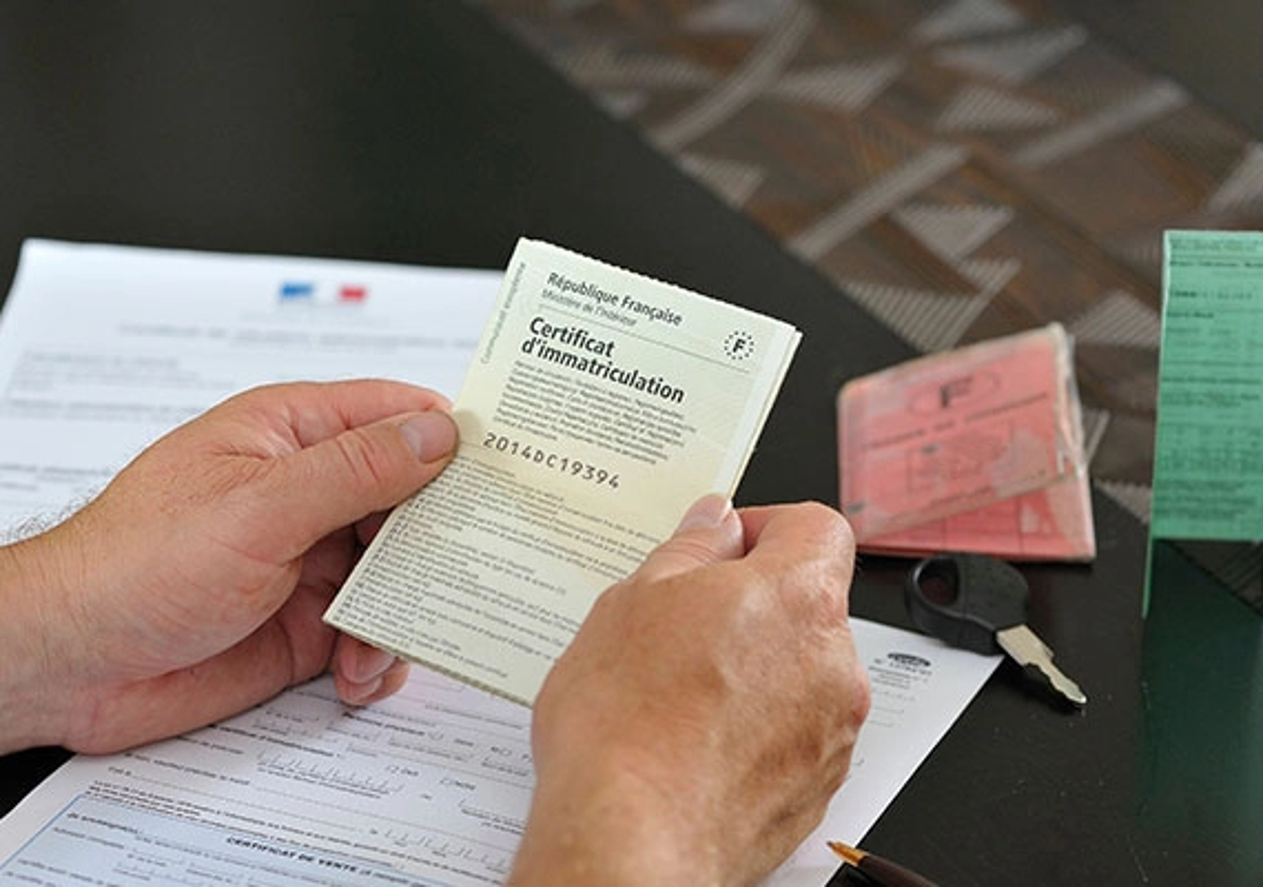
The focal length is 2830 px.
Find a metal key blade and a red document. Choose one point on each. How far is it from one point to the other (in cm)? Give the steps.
Metal key blade: at (1040, 661), depth: about 96.9 cm
Red document: at (969, 453), depth: about 105.7 cm
Gap in the image plane: about 7.2 cm
Depth gap = 105.7 - 96.9 = 8.8 cm
Distance = sqrt(gap in the image plane^2 + depth gap^2) = sqrt(7.2^2 + 8.8^2) = 11.4 cm
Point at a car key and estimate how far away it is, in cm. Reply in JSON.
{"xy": [982, 613], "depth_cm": 98.3}
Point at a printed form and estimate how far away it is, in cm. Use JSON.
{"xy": [566, 466], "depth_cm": 92.9}
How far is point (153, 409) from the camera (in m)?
1.130
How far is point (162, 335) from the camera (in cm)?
117.7
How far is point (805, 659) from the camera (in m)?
0.871
